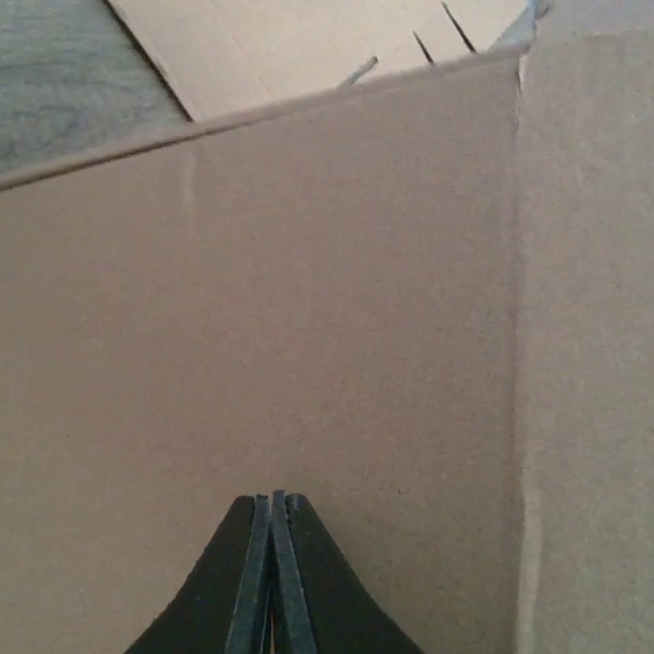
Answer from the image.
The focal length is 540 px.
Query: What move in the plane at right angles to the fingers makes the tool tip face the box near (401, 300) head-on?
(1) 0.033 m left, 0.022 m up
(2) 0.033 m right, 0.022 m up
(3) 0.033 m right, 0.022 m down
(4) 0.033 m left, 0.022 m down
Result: (2)
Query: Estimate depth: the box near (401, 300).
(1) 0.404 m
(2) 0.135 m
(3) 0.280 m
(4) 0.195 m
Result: (2)
